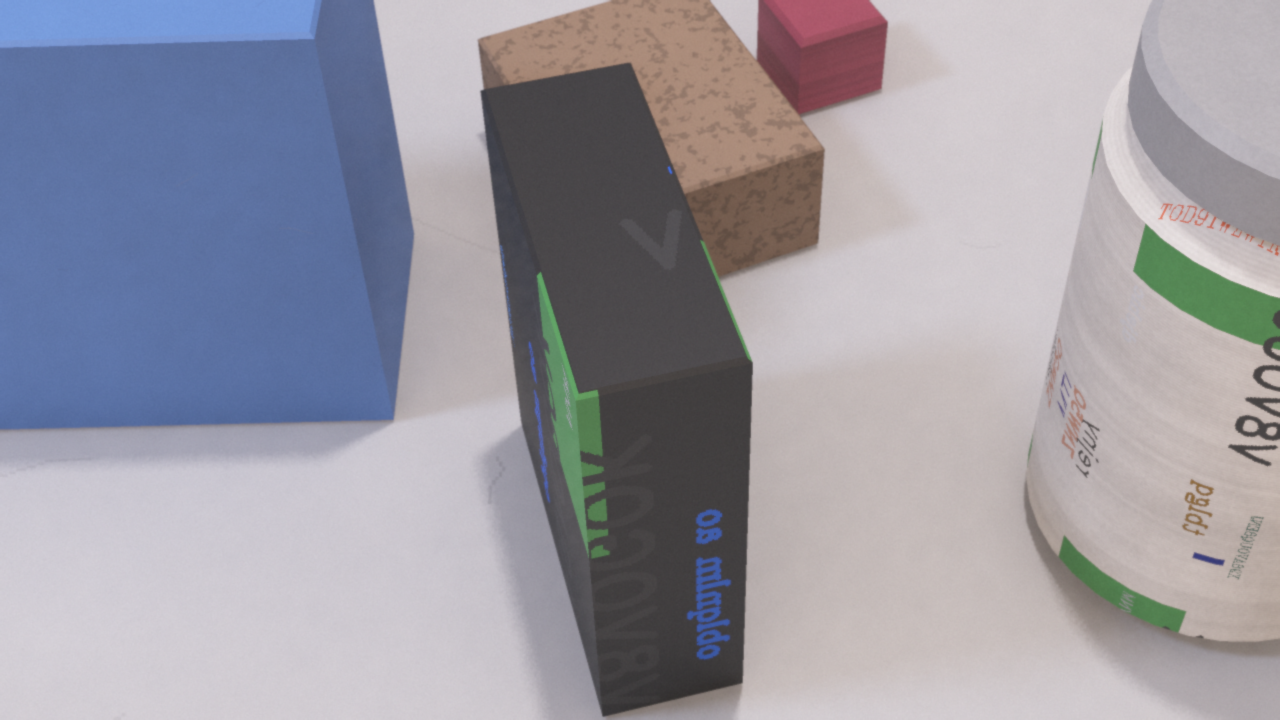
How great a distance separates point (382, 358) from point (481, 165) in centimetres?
7.9

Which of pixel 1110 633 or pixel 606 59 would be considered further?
pixel 606 59

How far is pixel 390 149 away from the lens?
1.166 ft

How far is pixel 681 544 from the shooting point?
272 millimetres

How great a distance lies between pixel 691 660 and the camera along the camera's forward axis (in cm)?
29.8

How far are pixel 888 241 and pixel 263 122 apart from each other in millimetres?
149

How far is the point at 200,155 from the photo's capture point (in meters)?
0.298

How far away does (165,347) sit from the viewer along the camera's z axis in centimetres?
33.4

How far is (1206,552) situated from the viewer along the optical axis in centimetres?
28.8

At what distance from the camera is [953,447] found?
0.343 m

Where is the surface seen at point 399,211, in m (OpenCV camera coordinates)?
(-0.051, -0.031, 0.365)

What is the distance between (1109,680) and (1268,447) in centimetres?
6.1

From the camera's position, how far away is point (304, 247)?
31.4 centimetres

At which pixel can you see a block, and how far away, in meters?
[821,49], 0.397 meters

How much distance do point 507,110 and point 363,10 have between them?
0.061 meters

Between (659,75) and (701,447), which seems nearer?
(701,447)

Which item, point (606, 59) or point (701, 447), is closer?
point (701, 447)

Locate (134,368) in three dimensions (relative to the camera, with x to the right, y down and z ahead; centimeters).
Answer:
(-9.8, 0.2, 33.8)
